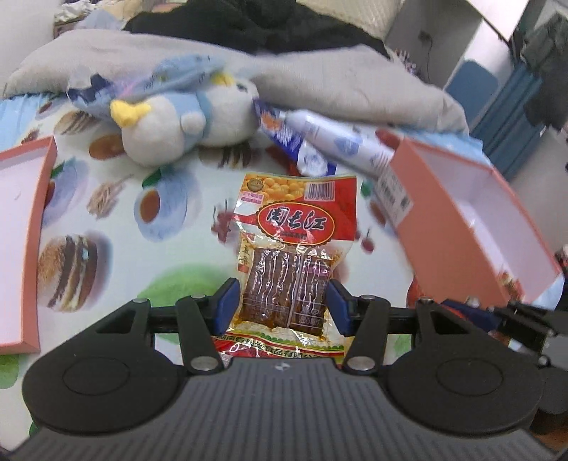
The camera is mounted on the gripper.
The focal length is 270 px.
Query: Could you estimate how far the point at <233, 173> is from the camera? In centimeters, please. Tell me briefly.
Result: Maybe 37.7 centimeters.
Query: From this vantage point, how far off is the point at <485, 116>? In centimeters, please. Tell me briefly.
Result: The camera is 185.8 centimeters from the point at <485, 116>.
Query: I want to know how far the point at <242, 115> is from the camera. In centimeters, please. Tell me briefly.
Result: It's about 34.7 centimeters away.
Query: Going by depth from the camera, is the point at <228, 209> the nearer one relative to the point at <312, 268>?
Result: no
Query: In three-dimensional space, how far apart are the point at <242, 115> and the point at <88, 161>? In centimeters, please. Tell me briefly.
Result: About 24.1 centimeters, straight-line.
